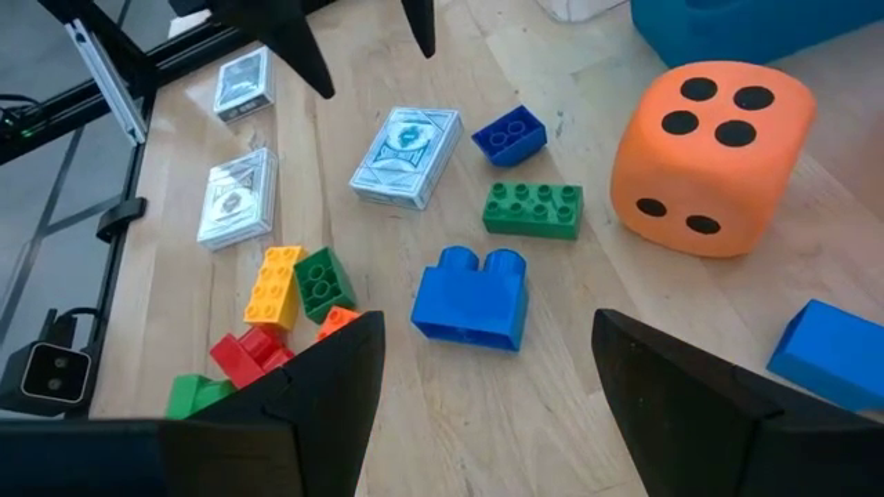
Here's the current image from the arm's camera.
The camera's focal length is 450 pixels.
**Question:** How far apart are the fingertips and the yellow brick seen at 274,304?
(A) 10.1 in (B) 2.8 in (C) 5.3 in (D) 19.4 in
**Answer:** A

**Question:** I'm the arm. In my wrist camera, how far is the orange die seen at 720,124 above or below where I'm pointing?
(A) down by 1.5 in (B) up by 1.5 in
**Answer:** B

**Question:** If the gripper were to line up with the orange die seen at 720,124, would it shift left or right?
(A) left (B) right
**Answer:** B

**Question:** Along the approach vector, what's the offset from the TCP to the orange die seen at 720,124?
(A) 8.0 in (B) 5.1 in
**Answer:** B

**Question:** Along the gripper's pointing direction, how far is the fingertip plane from the blue brick seen at 471,303?
(A) 1.3 in (B) 0.6 in (C) 2.7 in (D) 5.5 in
**Answer:** D

